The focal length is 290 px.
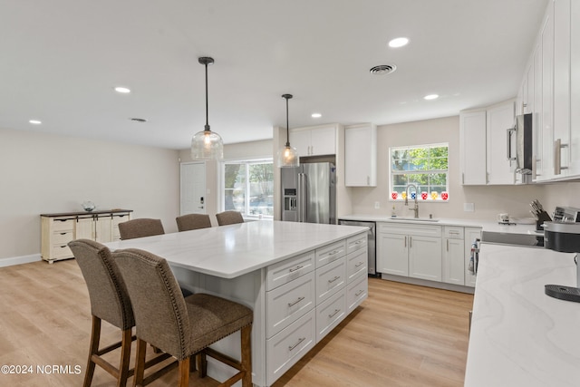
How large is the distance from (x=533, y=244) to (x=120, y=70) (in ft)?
12.0

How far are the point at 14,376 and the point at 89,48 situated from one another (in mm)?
2417

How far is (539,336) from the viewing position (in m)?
0.84

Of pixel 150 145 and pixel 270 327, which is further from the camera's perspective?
pixel 150 145

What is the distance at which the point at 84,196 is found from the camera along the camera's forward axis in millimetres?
5875

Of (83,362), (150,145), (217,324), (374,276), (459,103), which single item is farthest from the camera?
(150,145)

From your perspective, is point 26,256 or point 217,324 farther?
point 26,256

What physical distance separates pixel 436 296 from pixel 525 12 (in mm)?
3017

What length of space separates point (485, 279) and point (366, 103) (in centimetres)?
266

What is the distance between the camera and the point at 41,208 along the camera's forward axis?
5.34 m

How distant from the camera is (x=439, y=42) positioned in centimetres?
208

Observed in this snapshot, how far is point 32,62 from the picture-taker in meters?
2.39

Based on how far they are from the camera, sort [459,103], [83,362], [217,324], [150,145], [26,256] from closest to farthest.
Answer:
[217,324] < [83,362] < [459,103] < [26,256] < [150,145]

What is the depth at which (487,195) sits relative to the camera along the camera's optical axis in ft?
13.1

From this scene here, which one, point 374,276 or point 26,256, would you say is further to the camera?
point 26,256

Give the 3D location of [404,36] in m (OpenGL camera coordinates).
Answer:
(0.79, 1.08, -2.01)

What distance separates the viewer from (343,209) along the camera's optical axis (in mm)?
4738

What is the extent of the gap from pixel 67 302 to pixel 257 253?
2886 mm

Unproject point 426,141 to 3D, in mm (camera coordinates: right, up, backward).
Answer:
(2059, 780, -4422)

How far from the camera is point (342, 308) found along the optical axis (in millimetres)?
2723

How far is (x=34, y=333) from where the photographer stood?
265 centimetres

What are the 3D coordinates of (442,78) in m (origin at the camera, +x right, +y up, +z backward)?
(1.44, 1.09, -2.76)

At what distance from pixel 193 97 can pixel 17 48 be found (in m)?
1.47
